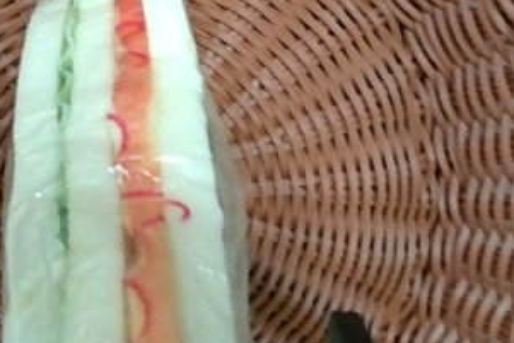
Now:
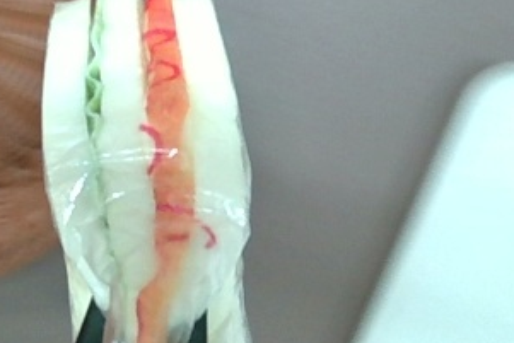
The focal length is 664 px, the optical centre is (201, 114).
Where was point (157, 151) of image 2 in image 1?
moved
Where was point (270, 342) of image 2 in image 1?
out of view
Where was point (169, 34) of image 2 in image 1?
moved
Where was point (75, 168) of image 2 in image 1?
moved
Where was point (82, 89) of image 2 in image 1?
moved
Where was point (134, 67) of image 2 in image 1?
moved
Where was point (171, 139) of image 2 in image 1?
moved
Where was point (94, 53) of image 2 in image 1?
moved
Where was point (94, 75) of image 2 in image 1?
moved
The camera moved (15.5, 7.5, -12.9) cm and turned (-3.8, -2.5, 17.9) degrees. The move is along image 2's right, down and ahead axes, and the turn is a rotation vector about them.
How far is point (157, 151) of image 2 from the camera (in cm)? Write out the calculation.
Same point in image 1: it moved, so can't triangulate
Estimated depth ~ 14.7 cm
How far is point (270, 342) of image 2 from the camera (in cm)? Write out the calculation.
Same point in image 1: out of view, so can't triangulate
Estimated depth ~ 40.8 cm
